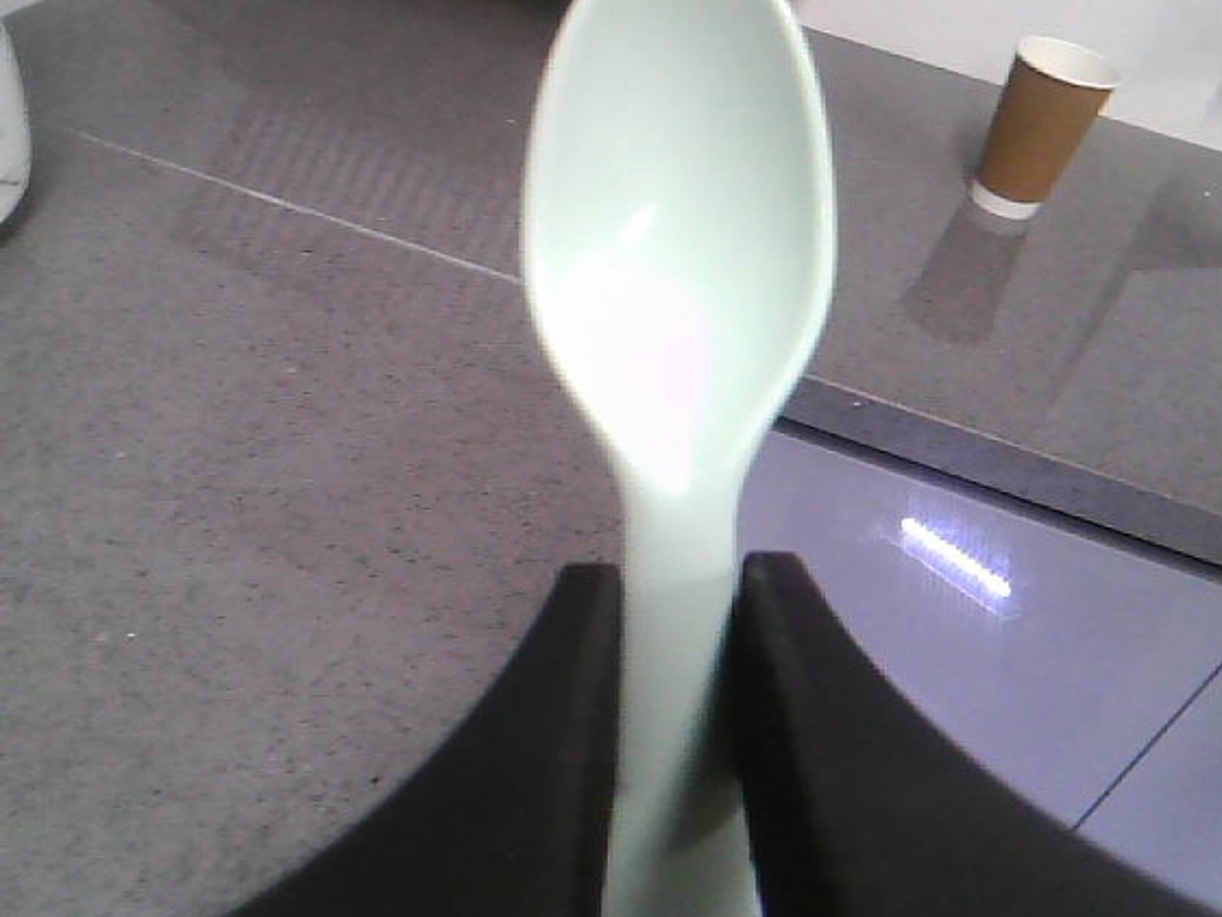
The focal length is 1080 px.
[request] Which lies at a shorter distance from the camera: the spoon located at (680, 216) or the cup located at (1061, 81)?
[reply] the spoon
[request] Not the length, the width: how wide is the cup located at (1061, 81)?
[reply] roughly 2.7 inches
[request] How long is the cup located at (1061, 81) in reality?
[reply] roughly 6.0 inches
